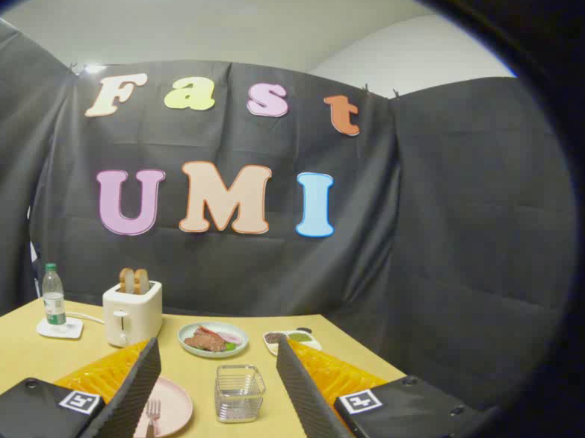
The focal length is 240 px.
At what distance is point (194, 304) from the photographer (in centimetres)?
88.2

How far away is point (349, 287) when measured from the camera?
1.01 m

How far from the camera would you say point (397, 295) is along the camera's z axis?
0.98 meters

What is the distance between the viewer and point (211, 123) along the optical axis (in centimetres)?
94.4

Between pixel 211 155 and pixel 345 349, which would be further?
pixel 211 155

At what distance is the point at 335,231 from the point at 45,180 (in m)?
1.33

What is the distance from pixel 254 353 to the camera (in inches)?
22.56

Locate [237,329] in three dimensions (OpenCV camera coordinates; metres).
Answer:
(-0.156, 0.391, 0.670)

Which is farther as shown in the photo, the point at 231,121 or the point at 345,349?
the point at 231,121

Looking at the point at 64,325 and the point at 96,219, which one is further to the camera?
the point at 96,219

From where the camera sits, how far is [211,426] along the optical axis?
0.25m

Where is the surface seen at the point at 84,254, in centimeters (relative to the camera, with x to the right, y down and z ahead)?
(-84.3, 15.0, 73.0)

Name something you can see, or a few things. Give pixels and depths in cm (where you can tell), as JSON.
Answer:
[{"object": "cream toaster", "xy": [132, 313], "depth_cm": 44.5}, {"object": "white ceiling", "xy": [221, 19]}, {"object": "wire cutlery holder", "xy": [238, 394]}, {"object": "small white dish", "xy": [295, 337]}, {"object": "pink plate", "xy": [172, 407], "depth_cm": 27.1}, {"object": "white coaster", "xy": [59, 328], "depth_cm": 37.1}]

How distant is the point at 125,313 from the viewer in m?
0.44

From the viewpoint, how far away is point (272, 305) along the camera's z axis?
964 mm

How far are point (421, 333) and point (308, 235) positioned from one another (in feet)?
2.28

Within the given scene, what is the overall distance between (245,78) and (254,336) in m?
1.27

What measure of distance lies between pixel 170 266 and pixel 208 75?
1.05 meters
